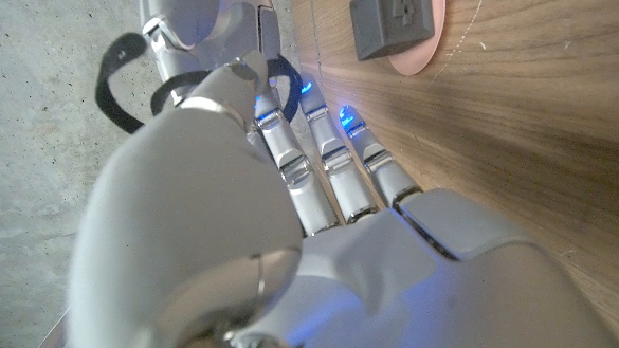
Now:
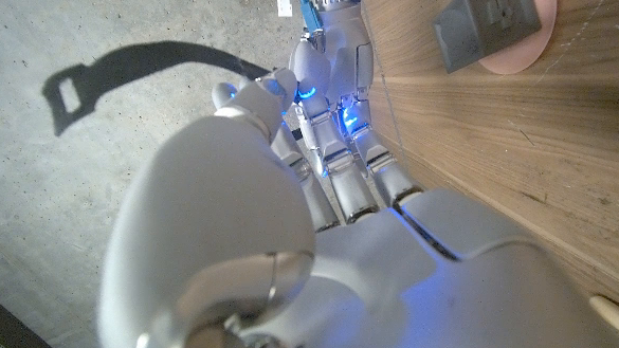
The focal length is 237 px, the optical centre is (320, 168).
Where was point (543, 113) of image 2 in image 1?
[429, 117]
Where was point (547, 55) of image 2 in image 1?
[436, 62]
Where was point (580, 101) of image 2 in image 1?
[453, 108]
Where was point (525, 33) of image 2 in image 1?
[422, 36]
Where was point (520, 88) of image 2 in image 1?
[416, 91]
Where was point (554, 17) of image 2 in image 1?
[442, 26]
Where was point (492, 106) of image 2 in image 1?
[396, 106]
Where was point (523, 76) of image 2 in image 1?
[418, 80]
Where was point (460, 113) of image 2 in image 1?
[373, 110]
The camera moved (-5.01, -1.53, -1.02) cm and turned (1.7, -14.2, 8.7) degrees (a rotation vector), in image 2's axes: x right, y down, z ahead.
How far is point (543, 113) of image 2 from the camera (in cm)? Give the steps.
Match in image 1: (429, 117)
Lens distortion: small
Without the rotation = (429, 117) rotated by (-1.7, 14.2, -8.7) degrees = (499, 94)
Shift in x = 499 - 543 = -44 px
Pixels from centre = 499 - 320 = 179 px
Depth = (focal length × move right - pixels from centre × move ahead) / shift = (237 × (-5.01) - 179 × (-1.02)) / (-44) = (-1187.37 - (-182.58)) / (-44) = -1004.79 / (-44) = 22.8 cm
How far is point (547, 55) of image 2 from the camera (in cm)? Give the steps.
Match in image 1: (436, 62)
Lens distortion: small, but non-square pixels can throw off triangulation
Depth by eye ≈ 20.8 cm
